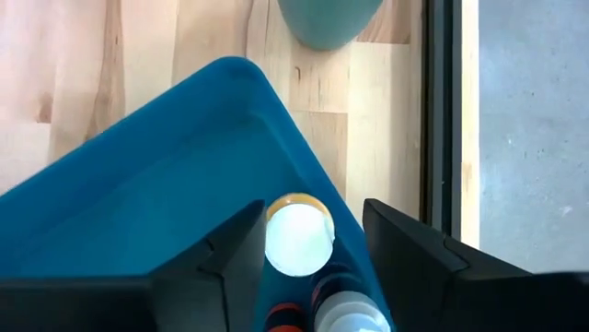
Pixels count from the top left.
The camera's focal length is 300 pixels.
From the jaws, how far left or right is the yellow bottle near (300, 238) (cm)?
left 0.8 cm
